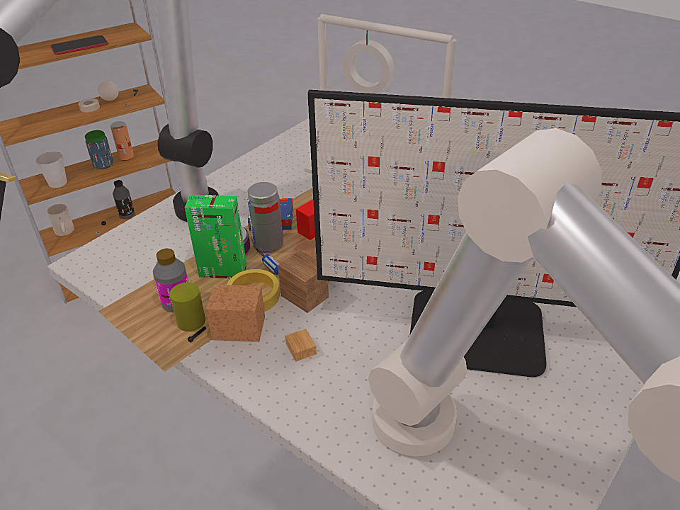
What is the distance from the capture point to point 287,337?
41.25 inches

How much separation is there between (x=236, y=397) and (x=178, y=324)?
18.7 centimetres

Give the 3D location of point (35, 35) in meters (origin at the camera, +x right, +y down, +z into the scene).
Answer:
(-2.169, -1.568, 4.536)

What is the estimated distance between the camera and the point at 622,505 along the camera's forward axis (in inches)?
67.57

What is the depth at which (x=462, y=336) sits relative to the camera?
72.6 centimetres

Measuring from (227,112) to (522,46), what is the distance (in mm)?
2046

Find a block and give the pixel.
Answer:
(300, 345)

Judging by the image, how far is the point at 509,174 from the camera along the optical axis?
539 millimetres

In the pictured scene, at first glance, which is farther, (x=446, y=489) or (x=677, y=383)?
(x=446, y=489)

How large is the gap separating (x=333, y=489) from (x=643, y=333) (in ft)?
4.753

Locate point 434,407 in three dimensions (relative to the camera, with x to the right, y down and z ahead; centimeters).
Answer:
(12.7, 20.5, 85.3)

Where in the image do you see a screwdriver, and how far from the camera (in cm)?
(270, 262), 120.1 cm

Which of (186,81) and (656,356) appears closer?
(656,356)

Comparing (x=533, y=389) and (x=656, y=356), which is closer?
(x=656, y=356)

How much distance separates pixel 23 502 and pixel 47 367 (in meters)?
0.497

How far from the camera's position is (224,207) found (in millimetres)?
1092

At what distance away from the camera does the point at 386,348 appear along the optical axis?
105.4 cm

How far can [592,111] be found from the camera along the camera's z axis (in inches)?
31.33

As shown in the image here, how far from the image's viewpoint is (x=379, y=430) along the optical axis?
0.903 m
